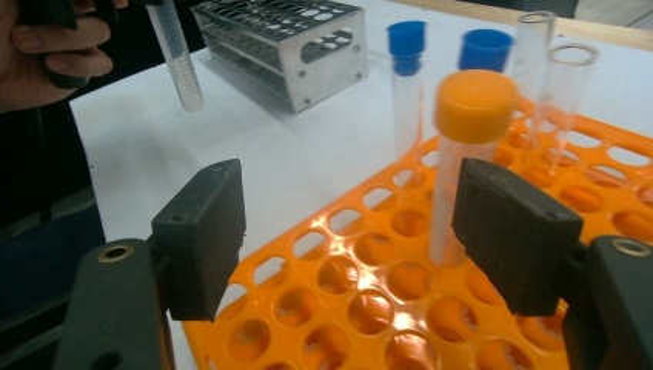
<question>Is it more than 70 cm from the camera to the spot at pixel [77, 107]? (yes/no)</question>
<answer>No.</answer>
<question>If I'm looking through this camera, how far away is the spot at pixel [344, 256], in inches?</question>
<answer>6 in, roughly.</answer>
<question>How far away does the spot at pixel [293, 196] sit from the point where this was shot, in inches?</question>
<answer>Approximately 10 in.</answer>
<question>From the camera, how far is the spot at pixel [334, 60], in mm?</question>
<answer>Roughly 343 mm.</answer>
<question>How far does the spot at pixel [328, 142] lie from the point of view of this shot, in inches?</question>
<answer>It's roughly 12 in from the lens.</answer>
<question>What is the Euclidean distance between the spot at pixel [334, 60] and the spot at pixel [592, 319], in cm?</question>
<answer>My estimate is 32 cm.</answer>
